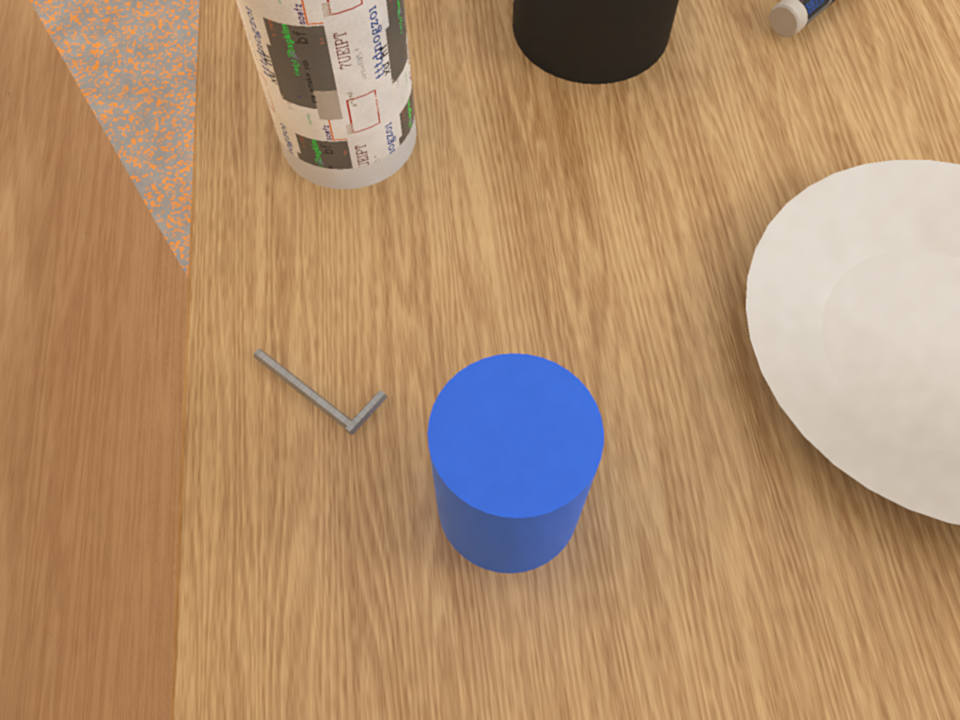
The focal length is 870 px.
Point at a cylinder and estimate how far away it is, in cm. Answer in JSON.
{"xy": [513, 459], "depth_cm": 27.4}
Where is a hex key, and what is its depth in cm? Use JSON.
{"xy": [318, 399], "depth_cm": 36.1}
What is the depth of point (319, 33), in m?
0.329
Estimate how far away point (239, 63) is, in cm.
45.0
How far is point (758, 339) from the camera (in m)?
0.355
